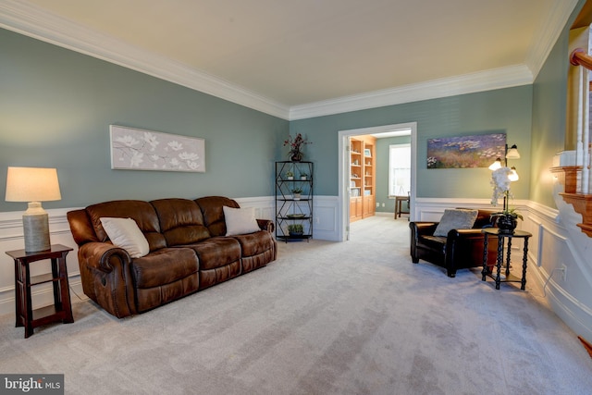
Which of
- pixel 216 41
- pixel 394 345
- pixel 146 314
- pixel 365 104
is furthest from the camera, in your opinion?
pixel 365 104

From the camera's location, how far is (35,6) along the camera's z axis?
8.25 feet

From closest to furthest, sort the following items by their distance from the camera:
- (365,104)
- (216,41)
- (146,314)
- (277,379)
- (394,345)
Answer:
(277,379) < (394,345) < (146,314) < (216,41) < (365,104)

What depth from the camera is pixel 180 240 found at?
3.42 m

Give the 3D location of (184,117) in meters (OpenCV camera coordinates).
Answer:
(-1.60, -1.14, 3.96)

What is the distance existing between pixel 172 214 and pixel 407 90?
417cm

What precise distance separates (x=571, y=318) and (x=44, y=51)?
522 cm

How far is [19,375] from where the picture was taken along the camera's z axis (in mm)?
1734

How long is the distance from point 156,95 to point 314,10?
228cm

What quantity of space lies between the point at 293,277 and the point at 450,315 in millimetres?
1739

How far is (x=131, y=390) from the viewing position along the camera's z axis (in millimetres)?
1579

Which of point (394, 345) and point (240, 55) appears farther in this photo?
point (240, 55)

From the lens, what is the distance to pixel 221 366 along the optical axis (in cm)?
178

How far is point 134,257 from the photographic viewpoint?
8.52ft

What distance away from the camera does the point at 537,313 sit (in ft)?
8.07

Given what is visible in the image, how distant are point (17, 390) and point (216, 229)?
8.00 ft

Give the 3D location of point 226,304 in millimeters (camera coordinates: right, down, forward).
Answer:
(-683, 1049, 2703)

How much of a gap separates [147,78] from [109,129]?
85cm

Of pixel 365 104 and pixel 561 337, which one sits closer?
pixel 561 337

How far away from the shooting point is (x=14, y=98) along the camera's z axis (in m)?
2.52

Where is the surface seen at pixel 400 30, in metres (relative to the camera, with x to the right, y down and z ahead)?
(1.11, -1.77, 2.94)

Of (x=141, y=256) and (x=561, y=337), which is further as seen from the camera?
(x=141, y=256)

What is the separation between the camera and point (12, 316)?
250cm
